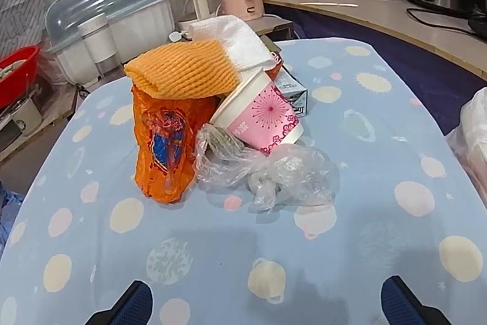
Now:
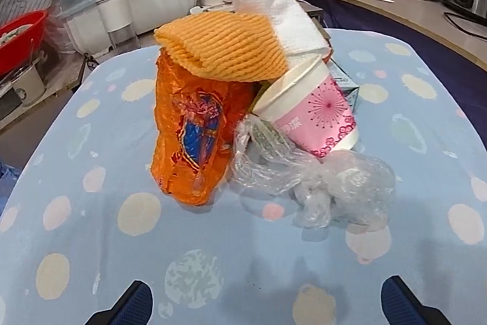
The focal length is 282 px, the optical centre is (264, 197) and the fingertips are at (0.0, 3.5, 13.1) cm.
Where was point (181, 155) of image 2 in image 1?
[154, 161]
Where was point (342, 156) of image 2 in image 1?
[282, 149]
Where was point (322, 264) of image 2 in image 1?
[273, 241]
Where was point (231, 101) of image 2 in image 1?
[197, 115]
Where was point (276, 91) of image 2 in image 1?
[225, 102]
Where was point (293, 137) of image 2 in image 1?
[244, 139]
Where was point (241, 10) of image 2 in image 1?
[196, 39]
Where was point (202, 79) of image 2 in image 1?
[163, 100]
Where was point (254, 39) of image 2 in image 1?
[203, 63]
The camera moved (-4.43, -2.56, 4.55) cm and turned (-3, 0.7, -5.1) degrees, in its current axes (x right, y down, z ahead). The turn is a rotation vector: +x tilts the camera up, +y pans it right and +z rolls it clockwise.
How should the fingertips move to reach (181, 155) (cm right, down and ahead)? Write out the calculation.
Same point in image 1: (154, 161)
Lens distortion: too large to triangulate
Depth by eye ≈ 21.9 cm
Right of the camera ≈ -6.7 cm
Down from the camera ≈ -3.4 cm
From the fingertips = (right, down, depth) - fingertips = (-6.7, -3.4, 21.9) - (0.0, 3.5, 13.1) = (-6.7, -6.9, 8.8) cm
Between the fingers? no
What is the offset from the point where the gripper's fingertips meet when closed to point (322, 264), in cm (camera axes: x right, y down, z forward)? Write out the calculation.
Same point in image 1: (273, 241)
Lens distortion: small
Without the rotation = (273, 241) rotated by (3, -0.7, 5.1) degrees = (266, 226)
Parallax in x = 266 - 322 = -56 px
Pixels from centre = 266 - 264 = 2 px
Depth = (focal length * move right - pixels from centre * move ahead) / parallax = (282 * (-4.43) - 2 * 4.55) / (-56) = (-1249.26 - 9.1) / (-56) = -1258.36 / (-56) = 22.5 cm
Right of the camera ≈ 4.8 cm
Down from the camera ≈ 5.5 cm
From the fingertips = (right, down, depth) - fingertips = (4.8, 5.5, 22.5) - (0.0, 3.5, 13.1) = (4.8, 2.0, 9.4) cm
Between the fingers? no
